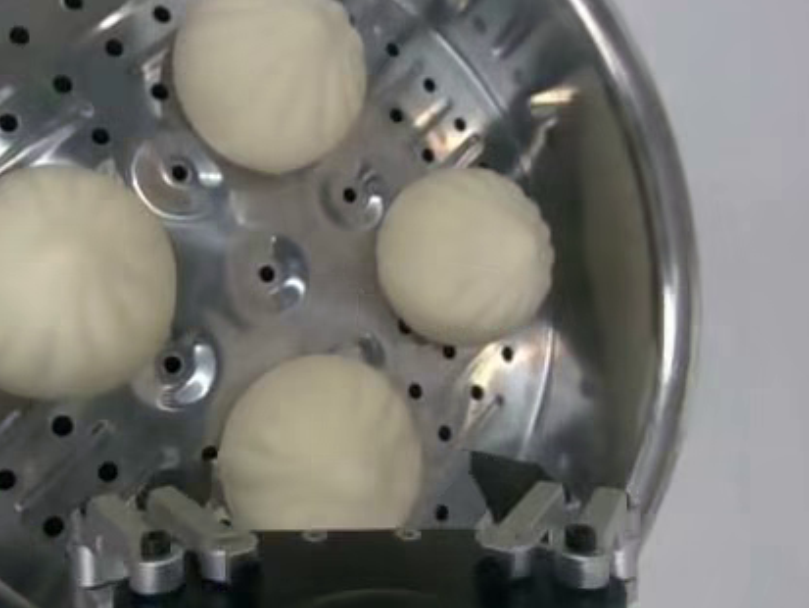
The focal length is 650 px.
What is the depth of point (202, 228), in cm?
25.0
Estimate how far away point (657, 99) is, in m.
0.249
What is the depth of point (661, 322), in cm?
24.4
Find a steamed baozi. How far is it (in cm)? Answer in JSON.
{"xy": [269, 69], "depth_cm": 22.1}
